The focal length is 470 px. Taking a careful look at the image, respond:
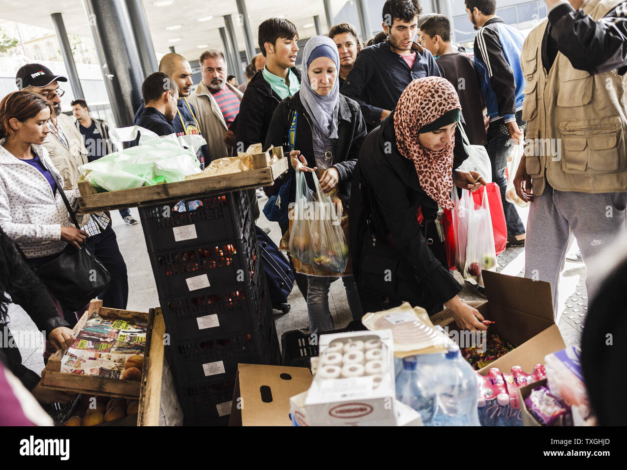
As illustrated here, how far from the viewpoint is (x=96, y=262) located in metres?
2.64

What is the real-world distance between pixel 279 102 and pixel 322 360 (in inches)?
88.9

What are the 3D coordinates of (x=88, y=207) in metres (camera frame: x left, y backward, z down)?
(0.84, -1.75, -0.10)

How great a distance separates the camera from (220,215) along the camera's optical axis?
1860 mm

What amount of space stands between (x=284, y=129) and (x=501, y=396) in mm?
1741

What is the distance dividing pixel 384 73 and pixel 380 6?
9.70m

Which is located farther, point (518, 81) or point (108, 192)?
point (518, 81)

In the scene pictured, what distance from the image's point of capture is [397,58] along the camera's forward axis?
11.0 feet

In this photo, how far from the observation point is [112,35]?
5209 mm

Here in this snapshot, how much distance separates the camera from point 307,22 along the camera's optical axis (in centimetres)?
2205

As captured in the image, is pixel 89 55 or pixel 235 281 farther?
pixel 89 55

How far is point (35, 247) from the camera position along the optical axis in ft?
8.10

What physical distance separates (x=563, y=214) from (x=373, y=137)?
0.94 metres

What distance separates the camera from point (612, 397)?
0.75m

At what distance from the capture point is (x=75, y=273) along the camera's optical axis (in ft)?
8.13

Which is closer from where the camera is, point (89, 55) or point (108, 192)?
point (108, 192)

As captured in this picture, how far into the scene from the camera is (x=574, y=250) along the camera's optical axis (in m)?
3.87

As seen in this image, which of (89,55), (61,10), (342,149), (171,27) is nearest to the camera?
(342,149)

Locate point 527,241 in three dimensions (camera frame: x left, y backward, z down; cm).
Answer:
(-104, -229, 3)

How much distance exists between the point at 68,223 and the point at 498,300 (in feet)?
7.37

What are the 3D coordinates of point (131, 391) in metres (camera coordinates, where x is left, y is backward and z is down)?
(0.76, -1.96, 0.65)

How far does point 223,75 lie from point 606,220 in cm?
367

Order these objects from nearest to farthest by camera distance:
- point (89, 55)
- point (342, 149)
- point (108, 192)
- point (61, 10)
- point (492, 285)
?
point (108, 192) < point (492, 285) < point (342, 149) < point (61, 10) < point (89, 55)
